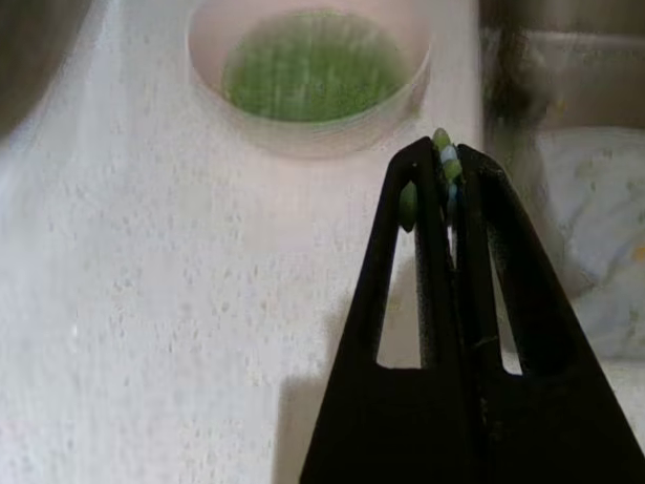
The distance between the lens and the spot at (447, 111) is 14 inches.
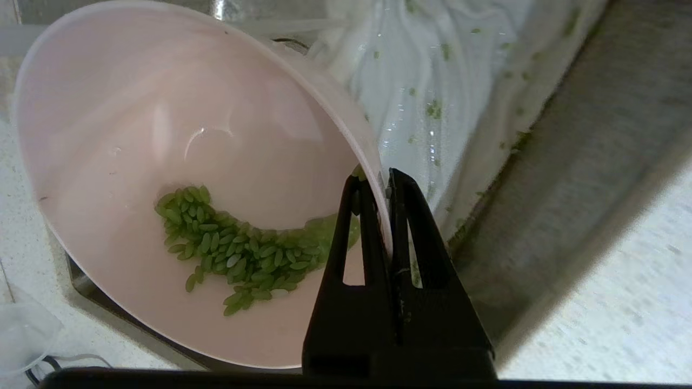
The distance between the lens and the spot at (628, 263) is 7 inches.
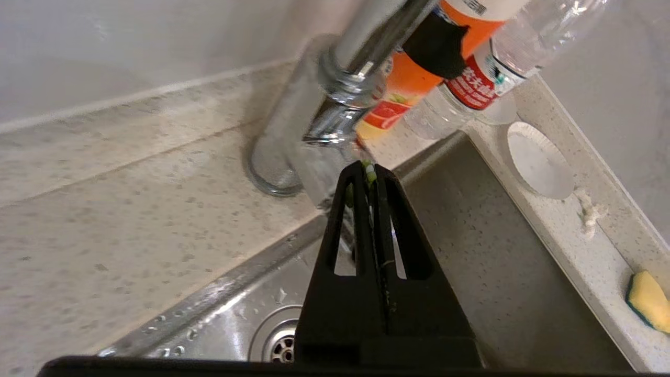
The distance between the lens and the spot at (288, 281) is 18 inches.
